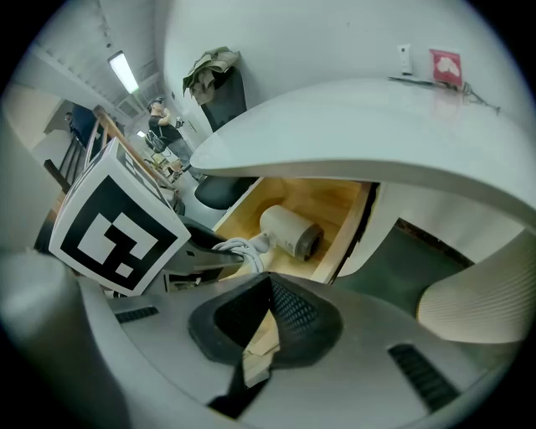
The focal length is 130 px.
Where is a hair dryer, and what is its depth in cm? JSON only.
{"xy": [288, 231], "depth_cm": 19.8}
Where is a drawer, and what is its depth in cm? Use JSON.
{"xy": [350, 219], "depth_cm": 14.7}
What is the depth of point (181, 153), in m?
1.683
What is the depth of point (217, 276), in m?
0.129
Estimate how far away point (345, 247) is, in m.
0.131
